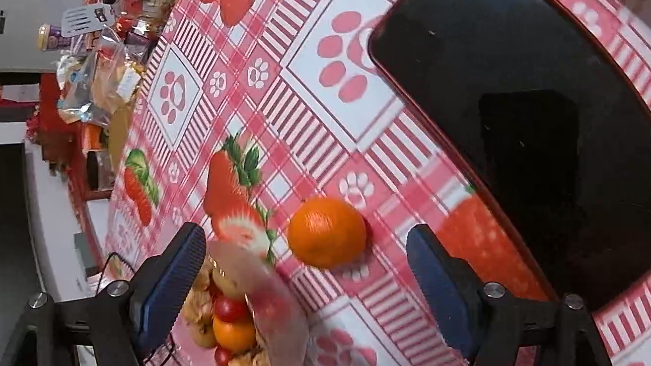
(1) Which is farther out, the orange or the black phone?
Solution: The orange.
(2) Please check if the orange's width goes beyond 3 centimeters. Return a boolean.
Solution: True
